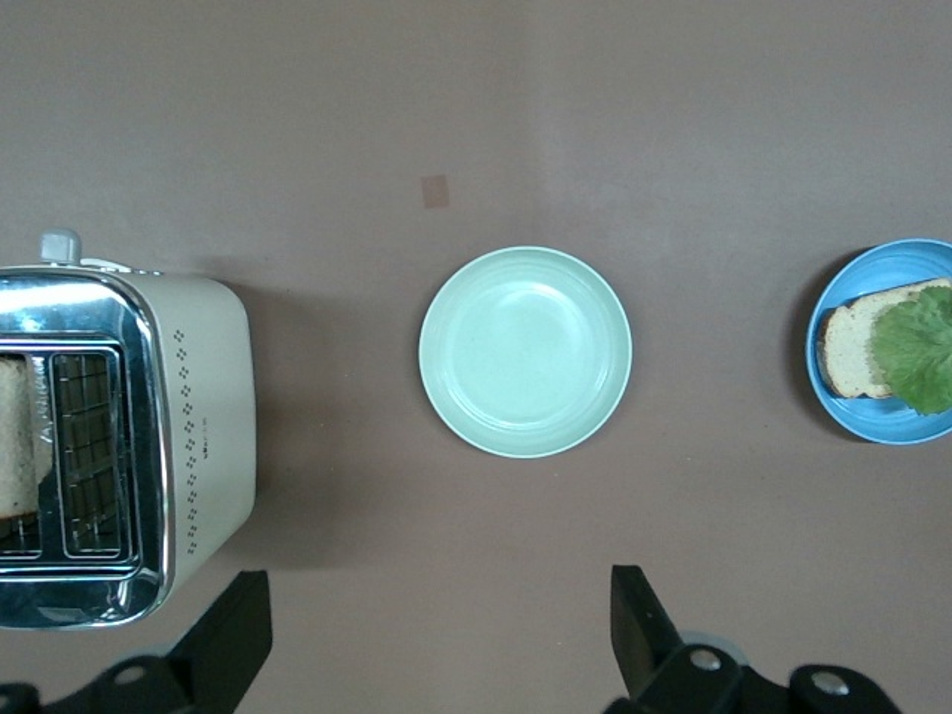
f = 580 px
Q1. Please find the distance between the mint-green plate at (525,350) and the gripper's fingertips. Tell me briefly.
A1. 40.2 cm.

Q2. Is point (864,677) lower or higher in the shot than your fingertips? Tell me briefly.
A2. In the shot, point (864,677) appears lower than the fingertips.

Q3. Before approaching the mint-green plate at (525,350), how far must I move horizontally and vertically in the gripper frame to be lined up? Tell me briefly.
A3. You'd move 5.3 cm to the right and 4.0 cm up.

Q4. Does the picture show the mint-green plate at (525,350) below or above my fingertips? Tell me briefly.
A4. In the picture, the mint-green plate at (525,350) is above the fingertips.

